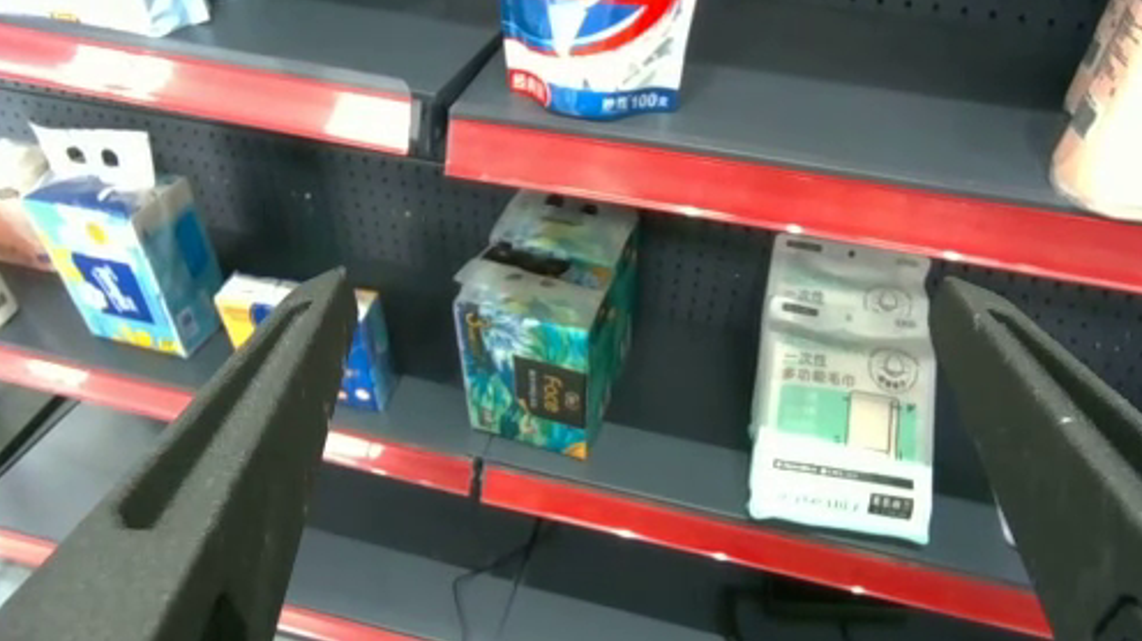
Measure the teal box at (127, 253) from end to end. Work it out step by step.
Physical size ≈ 18.9 cm
Opposite edges: (100, 181), (165, 351)
Apparent size = sqrt((165 - 100)^2 + (351 - 181)^2) = 182 px
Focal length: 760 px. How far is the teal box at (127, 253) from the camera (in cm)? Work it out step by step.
Distance from the camera = focal length * physical size / apparent size = 760 * 18.9 / 182 = 78.9 cm
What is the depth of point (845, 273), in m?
0.833
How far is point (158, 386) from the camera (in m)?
0.812
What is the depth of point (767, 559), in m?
0.736
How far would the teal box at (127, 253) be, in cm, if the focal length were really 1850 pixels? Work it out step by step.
Distance from the camera = focal length * physical size / apparent size = 1850 * 18.9 / 182 = 192.1 cm
